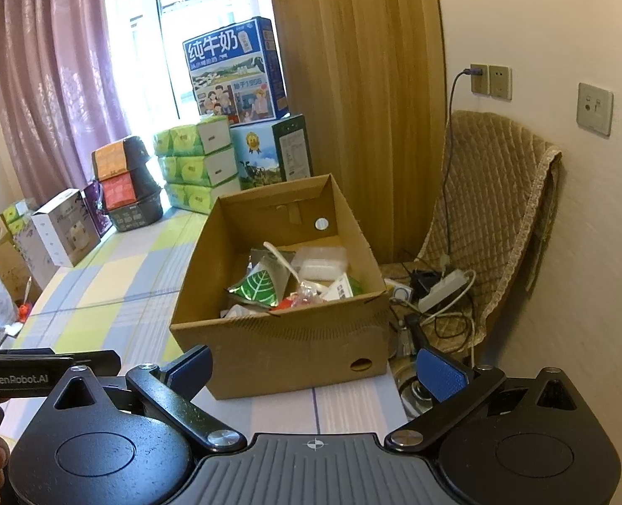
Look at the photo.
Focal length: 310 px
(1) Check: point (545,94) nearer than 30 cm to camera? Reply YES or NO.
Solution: NO
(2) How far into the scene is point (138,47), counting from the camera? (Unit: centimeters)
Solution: About 137.5 cm
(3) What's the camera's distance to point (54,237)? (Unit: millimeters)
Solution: About 651 mm
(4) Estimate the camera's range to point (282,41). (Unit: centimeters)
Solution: About 71.5 cm
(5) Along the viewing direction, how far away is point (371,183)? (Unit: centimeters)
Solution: About 98.7 cm
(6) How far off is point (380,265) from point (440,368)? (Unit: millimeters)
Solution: About 988 mm
